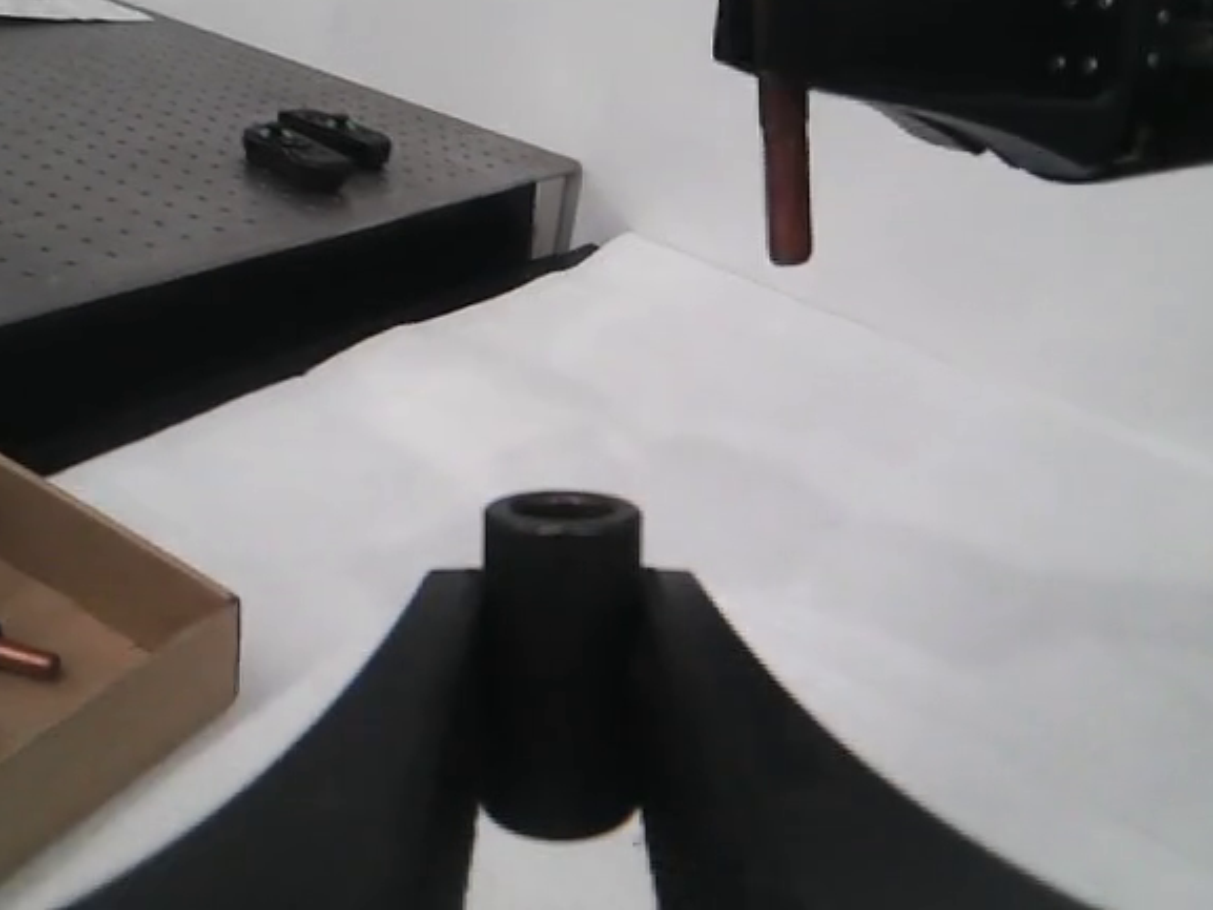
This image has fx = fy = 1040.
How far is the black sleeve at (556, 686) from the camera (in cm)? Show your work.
Physical span ~ 3.6 cm
Opposite edges: (552, 840), (563, 493)
Apparent span = sqrt((563 - 552)**2 + (840 - 493)**2) = 347 px
Distance = focal length * physical span / apparent span = 1040 * 3.6 / 347 = 10.8 cm
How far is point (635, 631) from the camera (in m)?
0.109
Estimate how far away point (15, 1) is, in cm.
105.5
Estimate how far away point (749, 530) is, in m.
0.537
